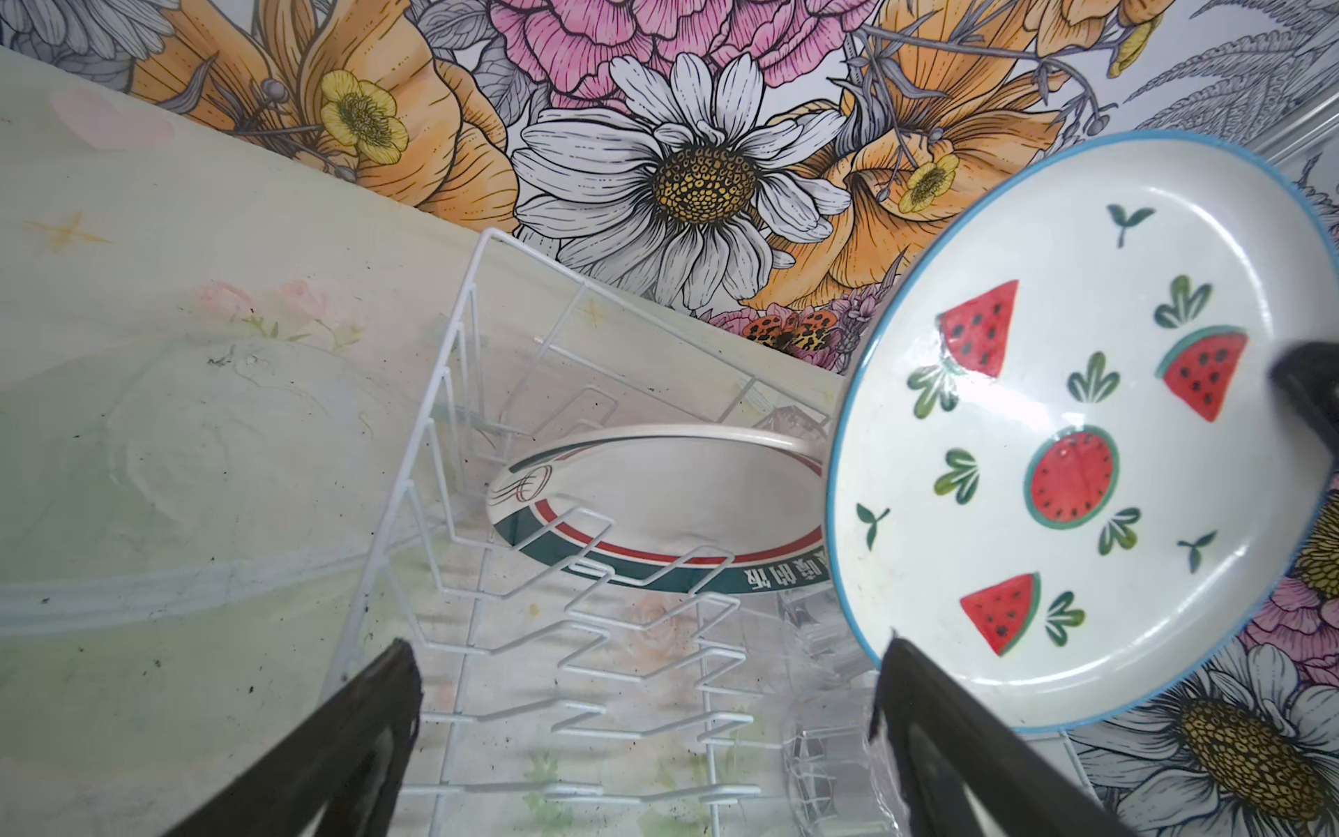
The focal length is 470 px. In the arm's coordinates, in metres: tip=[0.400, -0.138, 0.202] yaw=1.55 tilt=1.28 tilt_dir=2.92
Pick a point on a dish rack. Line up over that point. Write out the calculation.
Dish rack: pixel (551, 370)
Going straight down, the gripper lands at: (414, 786)
Offset right in the image: about 0.023 m
Offset up in the image: about 0.259 m
Image right, in the arm's axes = (cos(yaw), sin(yaw)) = (cos(1.55), sin(1.55)) = (0.021, 1.000)
Image up, in the arm's axes = (-sin(yaw), cos(yaw)) = (-1.000, 0.021)
Move = offset right * image right + offset up * image up = 0.023 * (0.021, 1.000) + 0.259 * (-1.000, 0.021) = (-0.259, 0.028) m
Goal = tip + move = (0.400, -0.138) + (-0.259, 0.028) = (0.141, -0.110) m
Distance to move = sqrt((-0.259)^2 + 0.028^2) = 0.261 m
Lined up before the move (within 0.02 m)? 0.261 >= 0.02, so no
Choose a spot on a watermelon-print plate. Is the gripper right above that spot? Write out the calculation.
Watermelon-print plate: pixel (1076, 480)
Going straight down, the gripper lands at: (414, 786)
Offset right in the image: about 0.165 m
Offset up in the image: about 0.075 m
Image right, in the arm's axes = (cos(yaw), sin(yaw)) = (cos(1.55), sin(1.55)) = (0.021, 1.000)
Image up, in the arm's axes = (-sin(yaw), cos(yaw)) = (-1.000, 0.021)
Move = offset right * image right + offset up * image up = 0.165 * (0.021, 1.000) + 0.075 * (-1.000, 0.021) = (-0.072, 0.167) m
Goal = tip + move = (0.400, -0.138) + (-0.072, 0.167) = (0.328, 0.029) m
Distance to move = sqrt((-0.072)^2 + 0.167^2) = 0.182 m
Lined up (within 0.02 m)? 0.182 >= 0.02, so no
